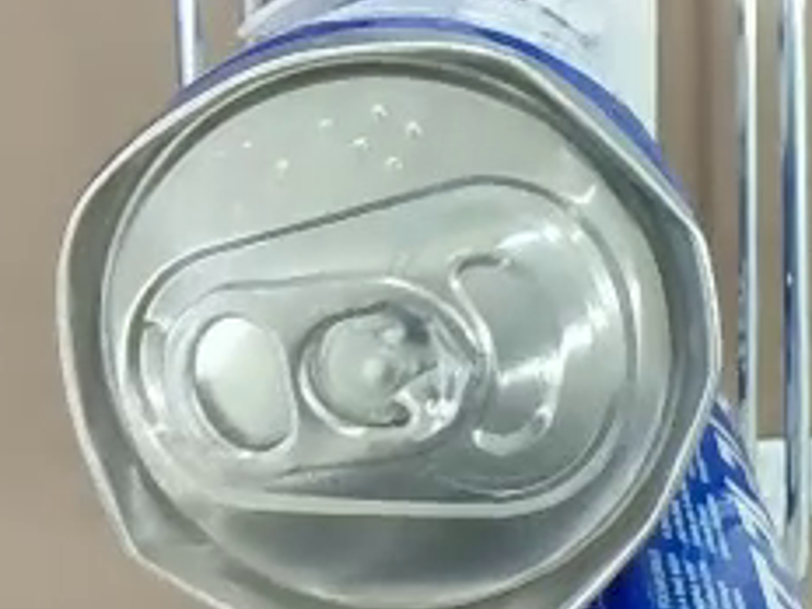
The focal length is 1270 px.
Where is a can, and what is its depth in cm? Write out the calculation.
Position in the image: (390, 316)
Edge pixels: (61, 311), (715, 311)
Apparent size = 715 - 61 = 654 px
Real size ≈ 5.1 cm
Depth = focal length × real size / apparent size = 1270 × 5.1 / 654 = 9.9 cm
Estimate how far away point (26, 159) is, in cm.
23.0
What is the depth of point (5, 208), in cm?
23.3
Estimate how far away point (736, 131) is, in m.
0.228
